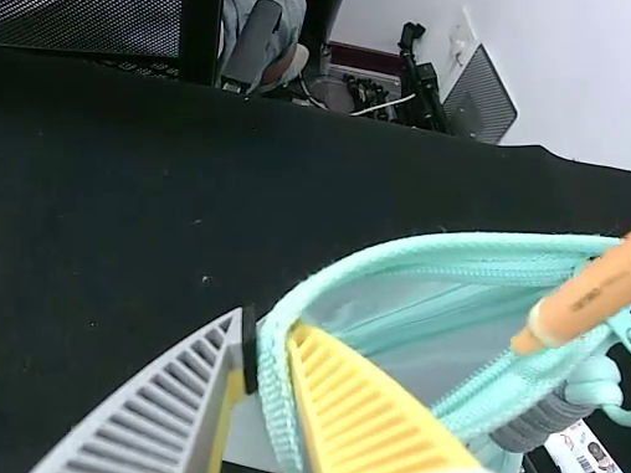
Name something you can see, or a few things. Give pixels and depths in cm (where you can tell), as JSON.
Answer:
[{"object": "pouch", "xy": [426, 312], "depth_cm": 15.9}, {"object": "pencil", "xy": [619, 268]}]

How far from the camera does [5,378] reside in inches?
10.96

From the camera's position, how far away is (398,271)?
14.9 cm

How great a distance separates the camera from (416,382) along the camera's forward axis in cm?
15.9

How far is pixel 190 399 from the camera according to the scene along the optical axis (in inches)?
4.18

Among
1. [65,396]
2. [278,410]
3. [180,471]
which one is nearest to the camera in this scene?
[180,471]

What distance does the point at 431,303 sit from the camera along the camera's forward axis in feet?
0.519

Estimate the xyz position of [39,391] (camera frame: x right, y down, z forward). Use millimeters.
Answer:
(-137, 77, 276)

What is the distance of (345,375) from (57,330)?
0.235 metres

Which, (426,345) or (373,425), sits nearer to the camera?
(373,425)

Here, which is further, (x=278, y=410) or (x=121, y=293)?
(x=121, y=293)

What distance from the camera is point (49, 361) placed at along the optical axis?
0.942 feet

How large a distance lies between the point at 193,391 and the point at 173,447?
0.055ft

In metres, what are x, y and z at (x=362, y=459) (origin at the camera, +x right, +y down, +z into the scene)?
(0.008, 0.036, 0.093)

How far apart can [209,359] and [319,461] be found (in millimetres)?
38

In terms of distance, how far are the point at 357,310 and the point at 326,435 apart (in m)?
0.058

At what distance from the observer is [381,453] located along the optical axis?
9.3 cm

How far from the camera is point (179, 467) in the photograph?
0.089 meters
